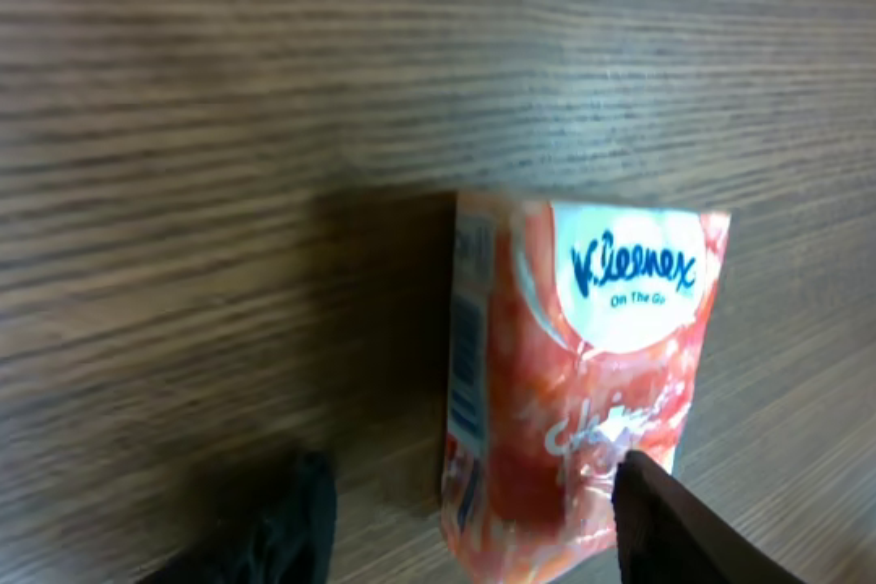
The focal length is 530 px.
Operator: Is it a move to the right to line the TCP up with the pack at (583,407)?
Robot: Yes.
